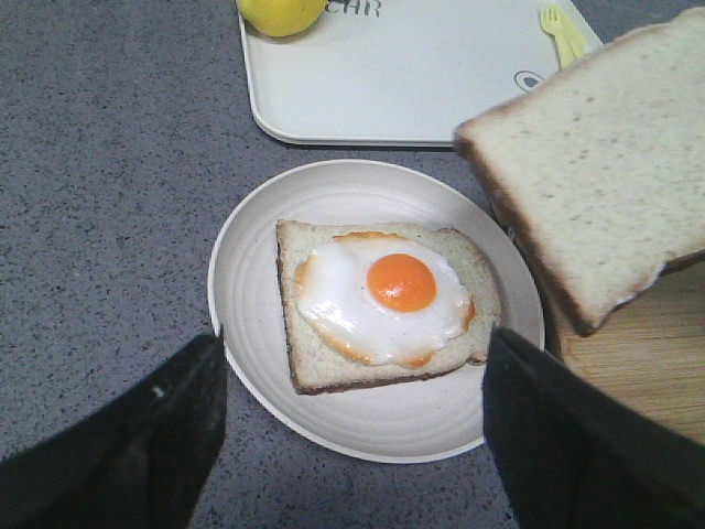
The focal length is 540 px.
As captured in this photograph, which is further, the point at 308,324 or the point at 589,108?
the point at 308,324

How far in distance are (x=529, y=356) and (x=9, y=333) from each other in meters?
0.277

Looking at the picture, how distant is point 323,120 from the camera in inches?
16.77

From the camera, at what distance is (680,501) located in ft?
0.199

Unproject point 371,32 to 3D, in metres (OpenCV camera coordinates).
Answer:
(0.017, -0.197, 0.515)

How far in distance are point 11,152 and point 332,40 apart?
0.909 feet

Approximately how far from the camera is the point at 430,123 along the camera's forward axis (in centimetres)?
45.3

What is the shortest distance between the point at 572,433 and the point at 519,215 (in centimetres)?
14.1

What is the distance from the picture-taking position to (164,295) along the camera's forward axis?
309 mm

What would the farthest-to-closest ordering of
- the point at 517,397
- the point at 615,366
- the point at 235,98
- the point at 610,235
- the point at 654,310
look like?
the point at 235,98, the point at 654,310, the point at 615,366, the point at 610,235, the point at 517,397

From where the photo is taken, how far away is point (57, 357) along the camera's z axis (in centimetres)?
27.6

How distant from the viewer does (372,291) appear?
31.0cm

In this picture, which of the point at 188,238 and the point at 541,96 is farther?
the point at 188,238

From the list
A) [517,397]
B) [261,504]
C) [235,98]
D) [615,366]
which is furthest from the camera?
[235,98]

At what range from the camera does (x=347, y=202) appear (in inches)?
14.68

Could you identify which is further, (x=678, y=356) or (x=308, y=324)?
(x=678, y=356)

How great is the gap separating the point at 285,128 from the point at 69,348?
214 millimetres

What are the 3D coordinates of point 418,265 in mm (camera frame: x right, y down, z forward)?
(39, 15, 325)

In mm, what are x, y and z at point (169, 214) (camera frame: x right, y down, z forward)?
(-117, -16, 343)

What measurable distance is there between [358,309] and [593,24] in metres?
0.511

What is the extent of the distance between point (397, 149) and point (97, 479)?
380 mm

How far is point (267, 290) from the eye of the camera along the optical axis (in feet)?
1.059

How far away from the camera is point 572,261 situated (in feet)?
0.664
